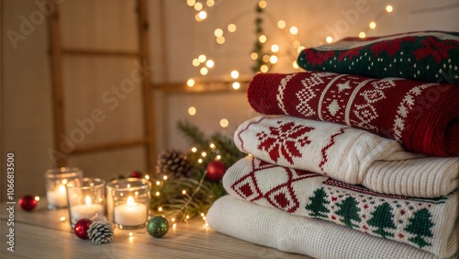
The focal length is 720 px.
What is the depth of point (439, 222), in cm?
87.1
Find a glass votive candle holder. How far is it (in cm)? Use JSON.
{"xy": [128, 202], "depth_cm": 112.9}
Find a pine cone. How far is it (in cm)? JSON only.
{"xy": [173, 164], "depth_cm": 130.0}
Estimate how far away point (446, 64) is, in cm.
92.5
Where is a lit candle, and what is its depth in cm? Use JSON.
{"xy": [87, 210], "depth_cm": 114.2}
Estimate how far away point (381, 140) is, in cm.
92.7
